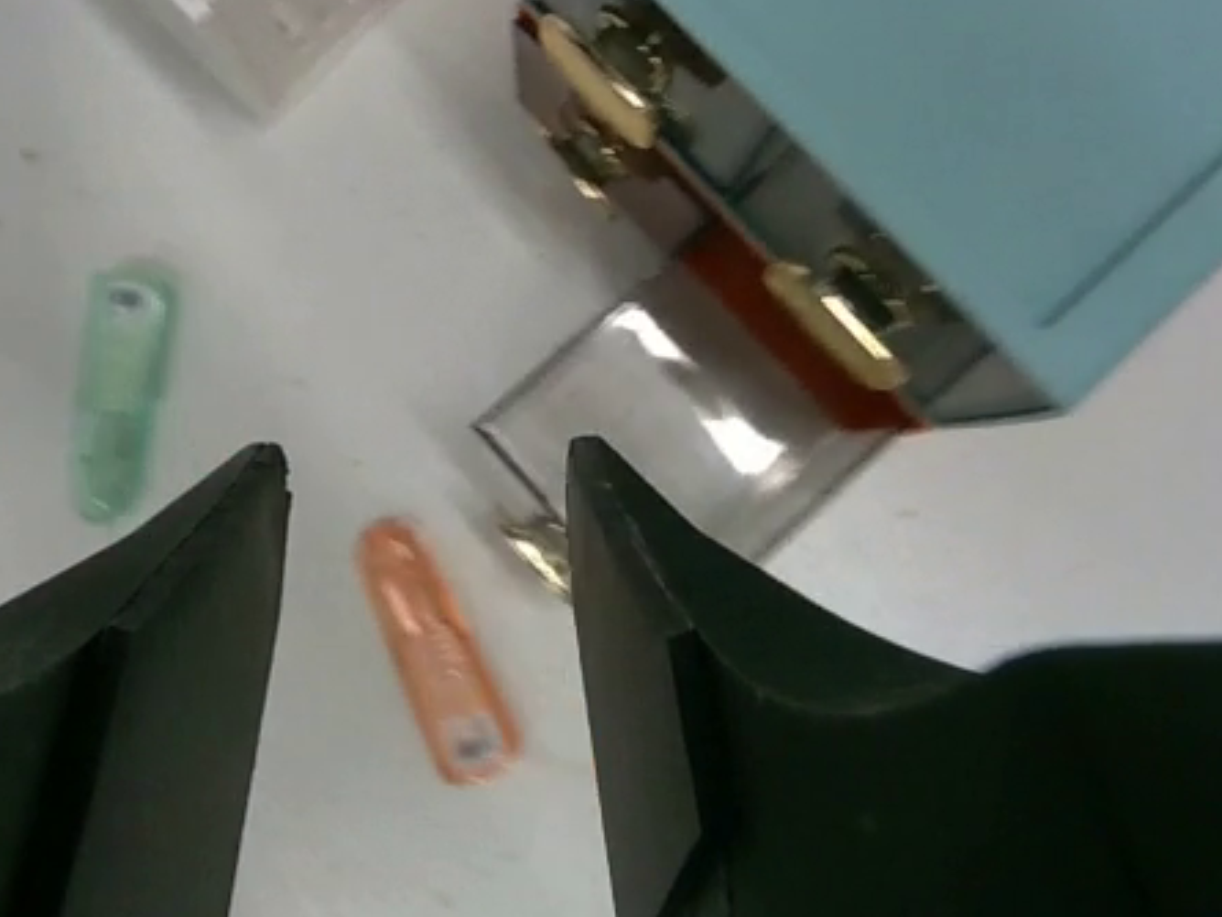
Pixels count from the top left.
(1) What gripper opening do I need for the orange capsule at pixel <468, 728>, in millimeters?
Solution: Roughly 25 millimeters.
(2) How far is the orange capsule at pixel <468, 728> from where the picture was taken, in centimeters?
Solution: It's 33.6 centimeters away.
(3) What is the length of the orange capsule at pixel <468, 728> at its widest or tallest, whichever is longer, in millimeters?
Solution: Somewhere around 86 millimeters.
